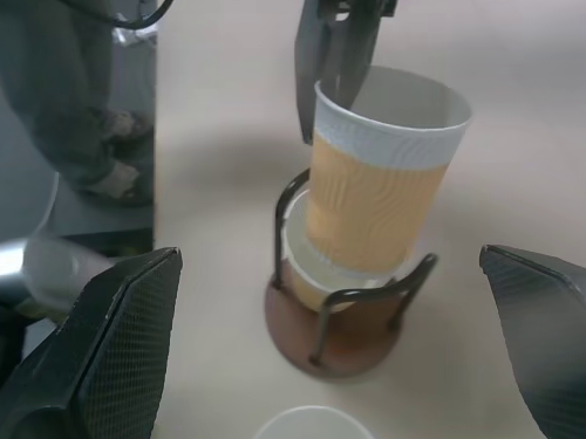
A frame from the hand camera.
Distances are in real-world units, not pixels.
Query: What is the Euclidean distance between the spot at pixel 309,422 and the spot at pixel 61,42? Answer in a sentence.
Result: The distance is about 878 mm.
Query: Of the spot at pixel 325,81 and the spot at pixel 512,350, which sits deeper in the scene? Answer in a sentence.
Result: The spot at pixel 325,81 is deeper.
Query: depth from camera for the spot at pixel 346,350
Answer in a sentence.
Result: It's about 326 mm away.
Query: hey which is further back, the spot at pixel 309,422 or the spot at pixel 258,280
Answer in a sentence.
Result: It's the spot at pixel 258,280.
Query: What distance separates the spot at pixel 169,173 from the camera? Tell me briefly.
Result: 403 mm or so.
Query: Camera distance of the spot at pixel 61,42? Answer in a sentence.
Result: Its depth is about 862 mm.
